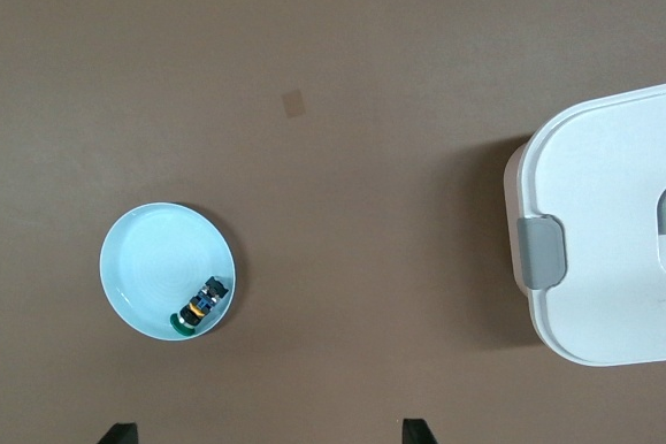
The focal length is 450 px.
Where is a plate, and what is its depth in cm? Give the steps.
Location: (161, 252)
Edge pixels: (167, 203), (167, 339)
Size in pixels = 339 - 203 = 136 px
Physical size ≈ 18.3 cm
Depth = focal length * physical size / size in pixels = 450 * 18.3 / 136 = 60.6 cm
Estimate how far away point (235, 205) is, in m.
0.570
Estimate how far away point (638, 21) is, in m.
0.478
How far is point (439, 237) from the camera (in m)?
0.547
